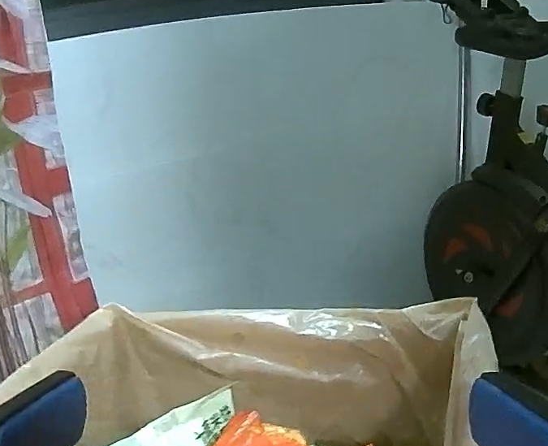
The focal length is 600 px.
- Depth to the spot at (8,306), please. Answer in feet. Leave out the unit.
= 2.6
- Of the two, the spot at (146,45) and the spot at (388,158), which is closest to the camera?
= spot at (146,45)
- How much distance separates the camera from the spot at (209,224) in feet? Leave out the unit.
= 4.4
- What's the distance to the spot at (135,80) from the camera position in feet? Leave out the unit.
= 4.0
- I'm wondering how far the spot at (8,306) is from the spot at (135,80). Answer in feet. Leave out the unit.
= 1.9
